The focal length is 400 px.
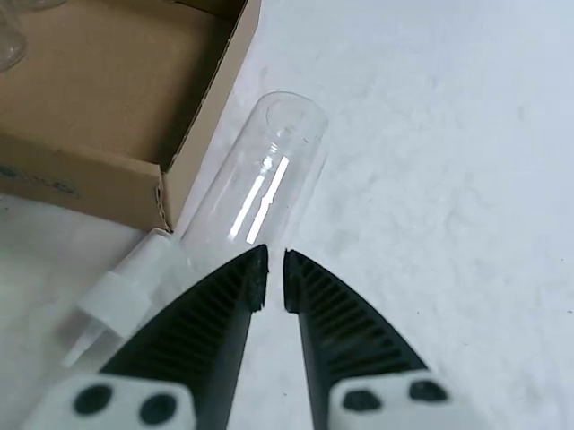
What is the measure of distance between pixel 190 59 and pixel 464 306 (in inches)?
7.52

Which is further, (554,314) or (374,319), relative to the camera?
(554,314)

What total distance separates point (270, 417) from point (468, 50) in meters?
0.257

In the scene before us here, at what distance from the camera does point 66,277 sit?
0.164 m

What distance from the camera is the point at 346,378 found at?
0.269ft

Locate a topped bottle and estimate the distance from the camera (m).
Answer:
(260, 179), 0.198 m

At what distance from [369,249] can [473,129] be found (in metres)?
0.110

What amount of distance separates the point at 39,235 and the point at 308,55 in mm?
171

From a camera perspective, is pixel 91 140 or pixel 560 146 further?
pixel 560 146

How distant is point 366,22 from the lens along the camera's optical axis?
26.8cm

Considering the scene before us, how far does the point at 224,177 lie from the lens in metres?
0.194

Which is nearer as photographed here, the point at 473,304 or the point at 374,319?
the point at 374,319

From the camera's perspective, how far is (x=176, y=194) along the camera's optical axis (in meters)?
0.162

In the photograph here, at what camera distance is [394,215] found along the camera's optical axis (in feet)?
0.677

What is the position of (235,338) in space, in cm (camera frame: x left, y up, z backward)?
(1.6, -3.2, -10.4)

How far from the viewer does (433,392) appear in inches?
3.02

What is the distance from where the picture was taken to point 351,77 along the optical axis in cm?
24.3

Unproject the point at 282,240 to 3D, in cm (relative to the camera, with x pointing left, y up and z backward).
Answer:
(0.7, -1.2, -18.8)
